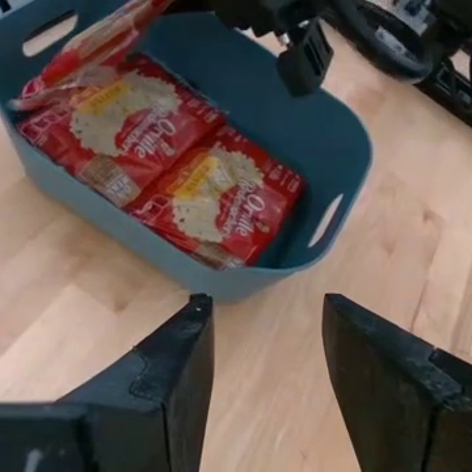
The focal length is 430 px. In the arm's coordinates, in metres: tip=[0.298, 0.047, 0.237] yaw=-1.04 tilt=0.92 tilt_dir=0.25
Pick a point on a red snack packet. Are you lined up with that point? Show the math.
Red snack packet: pixel (218, 203)
Spot straight below the gripper: (134, 423)
Offset right in the image ≈ 0.040 m
Offset up in the image ≈ 0.163 m
Image right, in the arm's axes = (cos(yaw), sin(yaw)) = (cos(-1.04), sin(-1.04)) = (0.506, -0.862)
Image up, in the arm's axes = (-sin(yaw), cos(yaw)) = (0.862, 0.506)
Move = offset right × image right + offset up × image up = 0.040 × (0.506, -0.862) + 0.163 × (0.862, 0.506) = (0.161, 0.048) m
Target = tip + move = (0.298, 0.047) + (0.161, 0.048) = (0.459, 0.095) m
Distance to move = √(0.161² + 0.048²) = 0.168 m
Lined up (within 0.02 m)? 0.168 ≥ 0.02, so no
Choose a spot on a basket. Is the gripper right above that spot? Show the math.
Basket: pixel (307, 129)
Spot straight below the gripper: (134, 423)
Offset right in the image ≈ 0.111 m
Offset up in the image ≈ 0.237 m
Image right, in the arm's axes = (cos(yaw), sin(yaw)) = (cos(-1.04), sin(-1.04)) = (0.506, -0.862)
Image up, in the arm's axes = (-sin(yaw), cos(yaw)) = (0.862, 0.506)
Move = offset right × image right + offset up × image up = 0.111 × (0.506, -0.862) + 0.237 × (0.862, 0.506) = (0.260, 0.024) m
Target = tip + move = (0.298, 0.047) + (0.260, 0.024) = (0.558, 0.071) m
Distance to move = √(0.260² + 0.024²) = 0.261 m
Lined up (within 0.02 m)? 0.261 ≥ 0.02, so no
